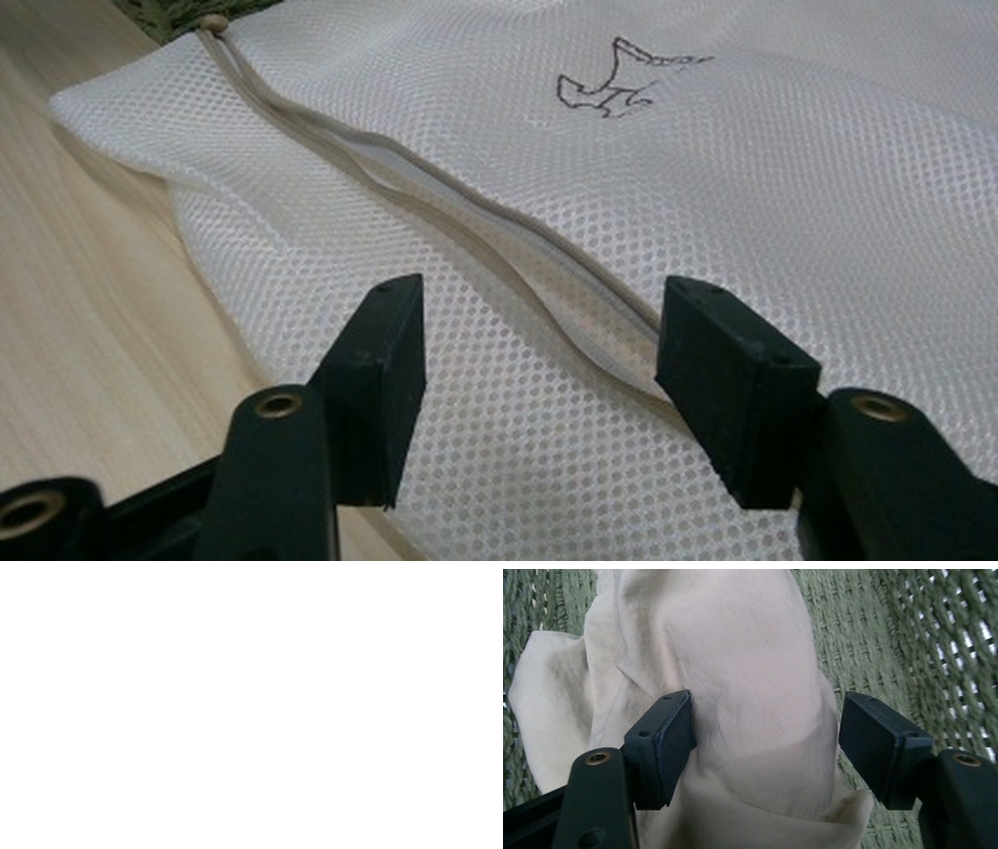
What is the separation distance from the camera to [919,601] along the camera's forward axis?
0.533ft

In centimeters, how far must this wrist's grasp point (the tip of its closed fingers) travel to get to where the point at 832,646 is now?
10.6

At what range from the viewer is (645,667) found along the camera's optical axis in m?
0.107

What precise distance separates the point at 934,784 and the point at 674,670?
0.097 metres

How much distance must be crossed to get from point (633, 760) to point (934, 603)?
18.3 centimetres

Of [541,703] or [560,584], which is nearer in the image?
[541,703]

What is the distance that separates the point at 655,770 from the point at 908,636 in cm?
18.6

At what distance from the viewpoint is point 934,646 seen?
0.156m

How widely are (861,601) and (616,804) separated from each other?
0.684 ft

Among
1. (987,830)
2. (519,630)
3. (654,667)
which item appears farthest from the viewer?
(519,630)

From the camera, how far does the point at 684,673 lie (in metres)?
0.102

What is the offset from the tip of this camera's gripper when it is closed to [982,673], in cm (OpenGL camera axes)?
(10.9, 2.0, -1.8)

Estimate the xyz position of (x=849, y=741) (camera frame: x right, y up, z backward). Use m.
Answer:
(0.038, -0.013, -0.096)

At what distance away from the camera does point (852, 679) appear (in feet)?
0.612

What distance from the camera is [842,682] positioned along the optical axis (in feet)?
0.611

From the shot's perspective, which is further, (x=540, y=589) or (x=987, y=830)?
(x=540, y=589)

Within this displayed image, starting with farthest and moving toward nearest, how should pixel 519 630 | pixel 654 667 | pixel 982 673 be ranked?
pixel 519 630 → pixel 982 673 → pixel 654 667

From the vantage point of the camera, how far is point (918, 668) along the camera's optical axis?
0.566 ft

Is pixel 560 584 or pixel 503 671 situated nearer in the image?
pixel 503 671

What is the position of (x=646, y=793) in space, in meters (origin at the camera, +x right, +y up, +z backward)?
(-0.030, -0.025, -0.074)

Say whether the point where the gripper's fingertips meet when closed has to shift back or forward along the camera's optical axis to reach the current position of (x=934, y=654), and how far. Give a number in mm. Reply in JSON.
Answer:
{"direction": "forward", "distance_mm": 45}

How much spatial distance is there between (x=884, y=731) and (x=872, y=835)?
0.132 meters

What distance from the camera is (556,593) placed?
0.200m

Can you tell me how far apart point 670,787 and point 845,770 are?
13.6cm

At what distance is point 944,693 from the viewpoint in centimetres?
15.4

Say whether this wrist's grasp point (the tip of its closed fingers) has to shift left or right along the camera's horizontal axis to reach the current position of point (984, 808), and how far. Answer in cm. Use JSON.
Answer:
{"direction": "right", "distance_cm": 3.9}

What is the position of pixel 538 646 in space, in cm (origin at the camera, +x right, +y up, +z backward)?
(-10.1, 3.0, -11.9)
